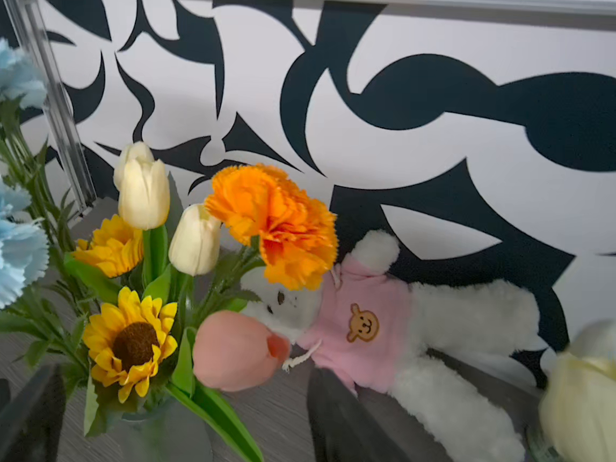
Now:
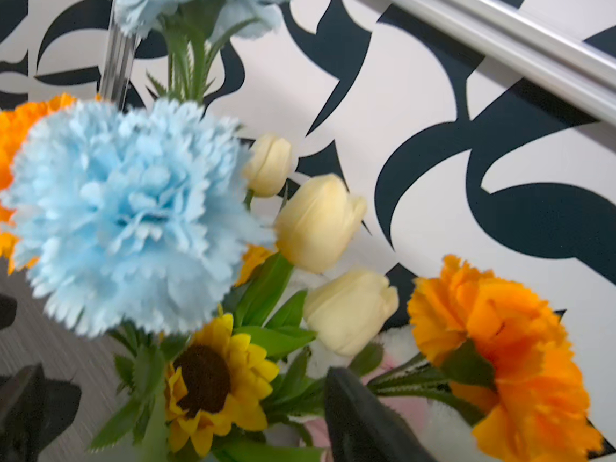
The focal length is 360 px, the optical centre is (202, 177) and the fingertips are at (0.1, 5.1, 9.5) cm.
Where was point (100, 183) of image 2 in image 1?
out of view
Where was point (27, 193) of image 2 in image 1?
out of view
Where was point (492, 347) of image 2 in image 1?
[257, 215]
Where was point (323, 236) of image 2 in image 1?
[136, 201]
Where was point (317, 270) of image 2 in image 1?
[158, 225]
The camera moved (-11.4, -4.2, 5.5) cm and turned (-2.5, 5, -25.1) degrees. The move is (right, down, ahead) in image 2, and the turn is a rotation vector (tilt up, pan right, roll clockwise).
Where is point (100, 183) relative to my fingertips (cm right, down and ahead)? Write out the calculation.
Match in image 1: out of view, so can't triangulate
Depth ≈ 8.6 cm
Right of the camera = (x − centre x) × depth ÷ focal length = (100 − 202) × 8.6 ÷ 360 = -2.4 cm
Down from the camera = (y − centre y) × depth ÷ focal length = (183 − 177) × 8.6 ÷ 360 = 0.1 cm
From the fingertips = (right, down, depth) − fingertips = (-2.4, 0.1, 8.6) − (0.1, 5.1, 9.5) = (-2.5, -5.0, -0.9) cm
If I closed now, would that point be between the fingertips? no
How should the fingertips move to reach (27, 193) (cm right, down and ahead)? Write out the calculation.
Match in image 1: out of view, so can't triangulate
Depth ≈ 8.8 cm
Right of the camera = (x − centre x) × depth ÷ focal length = (27 − 202) × 8.8 ÷ 360 = -4.3 cm
Down from the camera = (y − centre y) × depth ÷ focal length = (193 − 177) × 8.8 ÷ 360 = 0.4 cm
From the fingertips = (right, down, depth) − fingertips = (-4.3, 0.4, 8.8) − (0.1, 5.1, 9.5) = (-4.4, -4.7, -0.7) cm
If I closed now, would that point be between the fingertips? no
